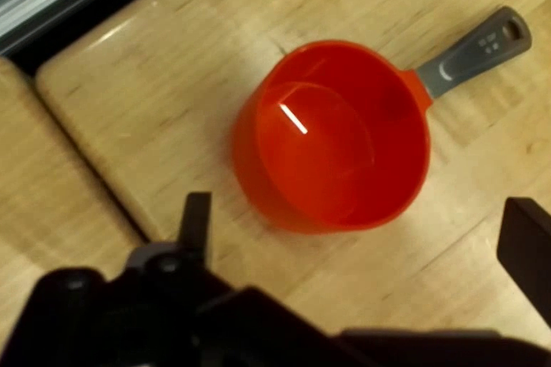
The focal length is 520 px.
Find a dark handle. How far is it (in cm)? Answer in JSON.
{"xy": [495, 42], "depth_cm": 20.0}
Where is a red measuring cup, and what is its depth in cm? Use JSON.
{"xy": [330, 153], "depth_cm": 20.3}
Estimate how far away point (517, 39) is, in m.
0.207
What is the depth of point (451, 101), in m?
0.211
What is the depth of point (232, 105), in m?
0.202
